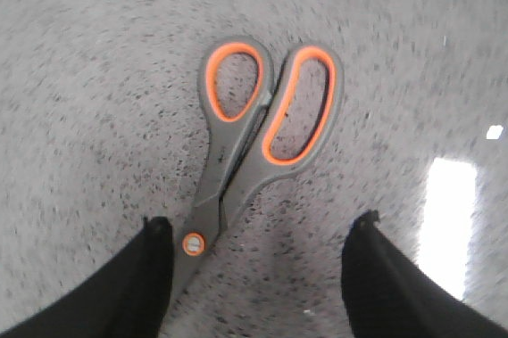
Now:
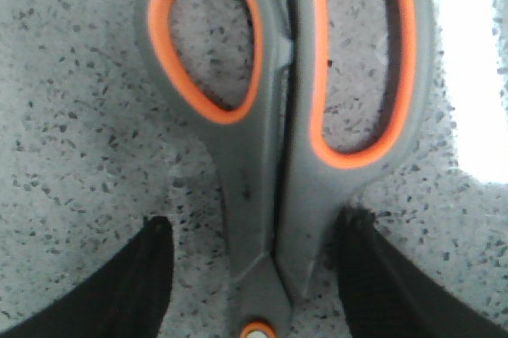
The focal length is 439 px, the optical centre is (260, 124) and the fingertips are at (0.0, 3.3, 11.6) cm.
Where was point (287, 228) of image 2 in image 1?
[233, 184]
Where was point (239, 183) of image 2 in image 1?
[218, 153]
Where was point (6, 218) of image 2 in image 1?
[80, 134]
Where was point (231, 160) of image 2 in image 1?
[219, 140]
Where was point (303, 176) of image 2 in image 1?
[251, 160]
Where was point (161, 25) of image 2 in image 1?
[213, 65]
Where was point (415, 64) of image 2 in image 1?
[323, 124]
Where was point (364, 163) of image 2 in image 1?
[283, 164]
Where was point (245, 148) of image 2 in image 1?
[228, 136]
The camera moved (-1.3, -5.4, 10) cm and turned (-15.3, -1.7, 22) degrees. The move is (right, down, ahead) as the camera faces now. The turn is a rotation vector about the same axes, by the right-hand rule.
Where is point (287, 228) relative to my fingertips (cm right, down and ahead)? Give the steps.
Same point in image 1: (233, 184)
Lens distortion: small
With the camera's turn undone = (233, 184) rotated by (15.3, 1.7, -22) degrees = (248, 72)
Parallax in y = 72 − 228 = -156 px
Pixels from centre = 72 − 124 = -52 px
Depth = (focal length × move down − pixels from centre × move ahead) / parallax = (439 × (-5.4) − (-52) × 10) / (-156) = (-2370.6 − (-520)) / (-156) = -1850.6 / (-156) = 11.9 cm
Right of the camera = (x − centre x) × depth / focal length = (287 − 260) × 11.9 / 439 = 0.7 cm
Down from the camera = (y − centre y) × depth / focal length = (228 − 124) × 11.9 / 439 = 2.8 cm
From the fingertips = (right, down, depth) − fingertips = (0.7, 2.8, 11.9) − (0.0, 3.3, 11.6) = (0.7, -0.5, 0.3) cm
Between the fingers? yes
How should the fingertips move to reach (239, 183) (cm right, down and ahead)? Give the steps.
Same point in image 1: (218, 153)
Lens distortion: small
With the camera's turn undone = (218, 153) rotated by (15.3, 1.7, -22) degrees = (222, 49)
Parallax in y = 49 − 183 = -134 px
Pixels from centre = 49 − 124 = -75 px
Depth = (focal length × move down − pixels from centre × move ahead) / parallax = (439 × (-5.4) − (-75) × 10) / (-134) = (-2370.6 − (-750)) / (-134) = -1620.6 / (-134) = 12.1 cm
Right of the camera = (x − centre x) × depth / focal length = (239 − 260) × 12.1 / 439 = -0.6 cm
Down from the camera = (y − centre y) × depth / focal length = (183 − 124) × 12.1 / 439 = 1.6 cm
From the fingertips = (right, down, depth) − fingertips = (-0.6, 1.6, 12.1) − (0.0, 3.3, 11.6) = (-0.6, -1.7, 0.5) cm
Between the fingers? maybe
